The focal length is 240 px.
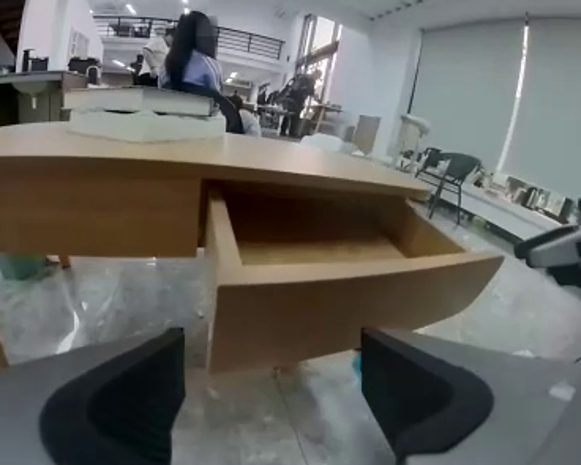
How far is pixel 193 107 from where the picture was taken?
36.3 cm

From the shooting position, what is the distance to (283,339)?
202 mm

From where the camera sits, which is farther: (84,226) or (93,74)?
(93,74)

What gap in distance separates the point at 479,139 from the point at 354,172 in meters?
3.34

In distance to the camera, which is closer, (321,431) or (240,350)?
(240,350)

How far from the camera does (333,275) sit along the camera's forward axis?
0.574 feet

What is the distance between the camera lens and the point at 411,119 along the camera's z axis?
98.9 cm

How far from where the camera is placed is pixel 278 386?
1.568 ft

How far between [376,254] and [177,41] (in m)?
1.57

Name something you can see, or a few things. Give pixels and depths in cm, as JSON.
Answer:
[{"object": "drawer", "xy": [337, 276], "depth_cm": 17.4}]

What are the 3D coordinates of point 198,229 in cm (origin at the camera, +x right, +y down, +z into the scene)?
(-11.6, -0.3, 28.5)

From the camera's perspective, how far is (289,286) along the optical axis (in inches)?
6.38

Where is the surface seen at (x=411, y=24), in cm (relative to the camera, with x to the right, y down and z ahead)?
(204.5, -333.7, 287.6)

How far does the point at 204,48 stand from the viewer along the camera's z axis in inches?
44.65

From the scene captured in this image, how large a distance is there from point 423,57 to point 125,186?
182.08 inches

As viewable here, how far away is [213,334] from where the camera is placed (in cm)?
17.1

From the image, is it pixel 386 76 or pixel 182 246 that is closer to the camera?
pixel 182 246

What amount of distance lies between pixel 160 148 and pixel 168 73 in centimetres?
133.9
